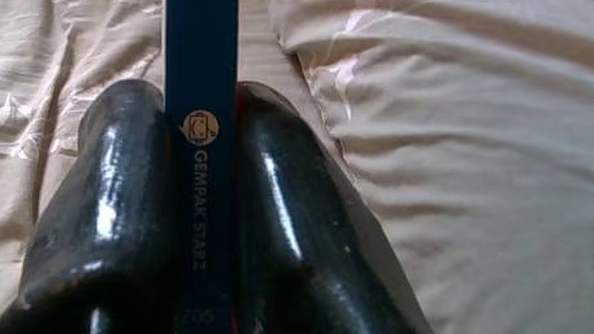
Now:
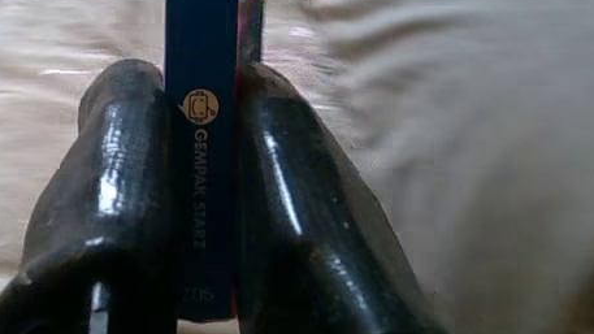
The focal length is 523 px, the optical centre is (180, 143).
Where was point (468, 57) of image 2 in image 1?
[471, 241]
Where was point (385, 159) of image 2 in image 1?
hidden
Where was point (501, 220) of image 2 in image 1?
out of view
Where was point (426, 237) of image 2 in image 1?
out of view
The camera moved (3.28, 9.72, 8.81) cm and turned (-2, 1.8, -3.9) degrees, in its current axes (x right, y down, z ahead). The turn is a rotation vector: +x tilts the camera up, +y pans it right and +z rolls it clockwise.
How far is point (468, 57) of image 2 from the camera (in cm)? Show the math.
Match in image 1: (471, 241)
Lens distortion: small
Corrected for the turn = (471, 241) rotated by (2, -1.8, 3.9) degrees = (442, 239)
Disparity in y = 239 - 57 = 182 px
Pixels from centre = 239 - 143 = 96 px
Depth = (focal length * move down - pixels from centre * move ahead) / disparity = (523 * 9.72 - 96 * 8.81) / 182 = (5083.56 - 845.76) / 182 = 4237.8 / 182 = 23.3 cm
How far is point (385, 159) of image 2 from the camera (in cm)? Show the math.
Match in image 1: hidden, so can't triangulate
Depth: about 25.4 cm
